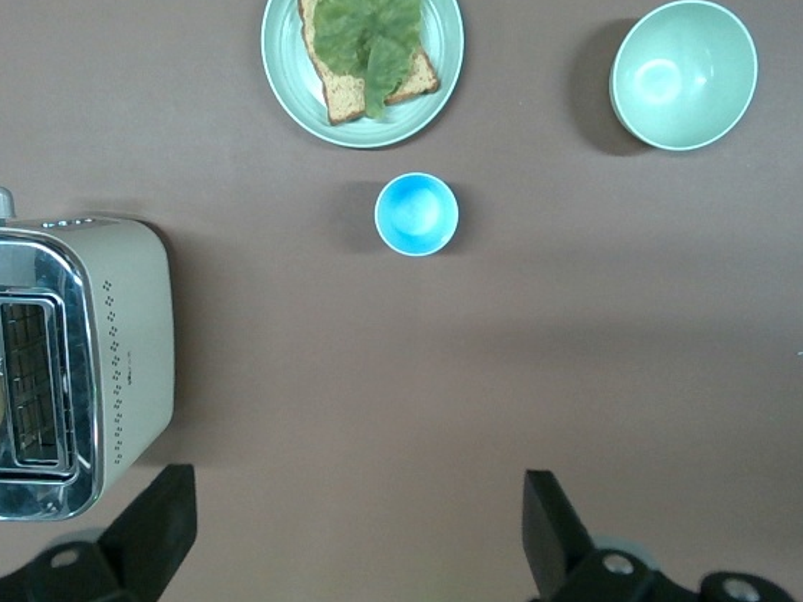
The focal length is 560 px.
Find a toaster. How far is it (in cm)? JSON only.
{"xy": [66, 296], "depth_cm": 43.5}
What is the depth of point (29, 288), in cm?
43.3
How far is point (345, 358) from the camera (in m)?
0.630
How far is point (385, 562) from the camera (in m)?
0.676
